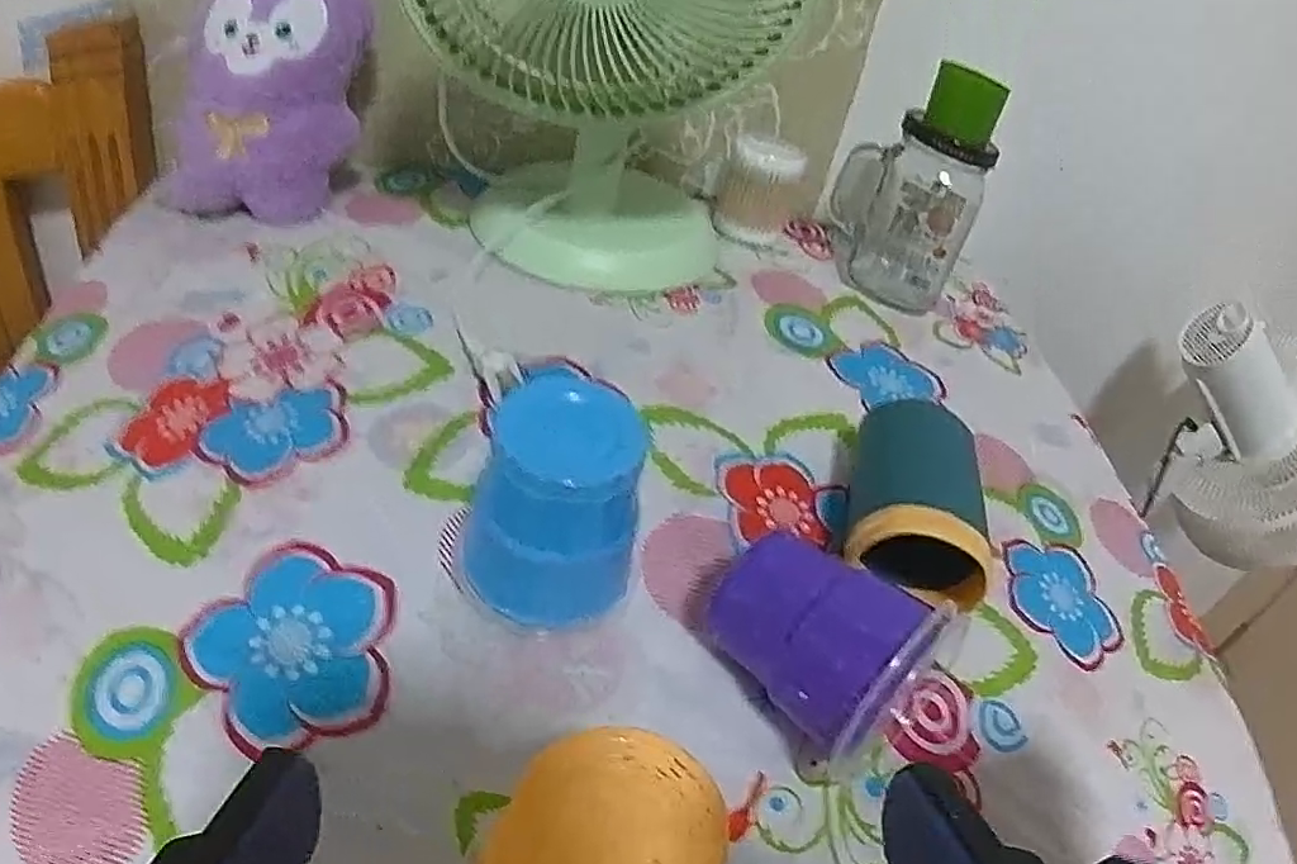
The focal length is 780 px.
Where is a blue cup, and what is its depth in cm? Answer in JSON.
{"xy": [555, 503], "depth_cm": 25.3}
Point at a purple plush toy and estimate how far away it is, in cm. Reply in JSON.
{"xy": [274, 66], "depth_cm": 40.4}
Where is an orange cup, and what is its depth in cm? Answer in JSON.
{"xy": [598, 860], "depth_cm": 16.5}
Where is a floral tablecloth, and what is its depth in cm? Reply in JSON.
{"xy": [179, 798], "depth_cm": 23.2}
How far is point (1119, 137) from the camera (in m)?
0.539
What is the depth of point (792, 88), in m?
0.528
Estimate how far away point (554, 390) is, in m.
0.270
